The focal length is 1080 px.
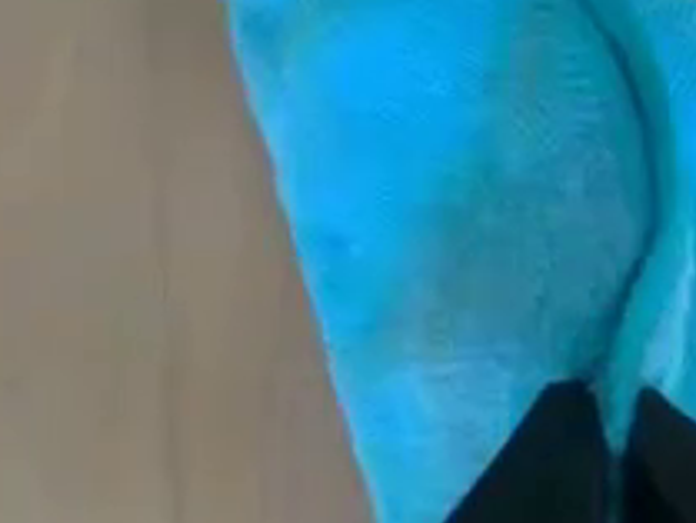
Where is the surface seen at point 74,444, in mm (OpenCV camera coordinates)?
(-53, 37, 225)

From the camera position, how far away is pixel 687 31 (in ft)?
0.74

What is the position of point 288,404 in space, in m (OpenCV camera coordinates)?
(-0.011, 0.029, 0.225)

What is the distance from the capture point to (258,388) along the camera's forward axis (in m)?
0.23

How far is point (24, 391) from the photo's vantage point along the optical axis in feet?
0.74

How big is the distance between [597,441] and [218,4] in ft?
0.53

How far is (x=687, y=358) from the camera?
222 mm

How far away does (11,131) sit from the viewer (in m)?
0.23

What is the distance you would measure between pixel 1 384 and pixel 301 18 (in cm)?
9.4

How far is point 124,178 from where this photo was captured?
0.23 metres

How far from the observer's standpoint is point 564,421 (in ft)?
0.31

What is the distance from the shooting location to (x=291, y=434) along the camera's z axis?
225 mm

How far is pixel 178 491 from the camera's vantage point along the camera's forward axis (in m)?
0.23

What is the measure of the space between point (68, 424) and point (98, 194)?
4.6cm

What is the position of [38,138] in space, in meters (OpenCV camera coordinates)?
(-0.061, -0.025, 0.228)
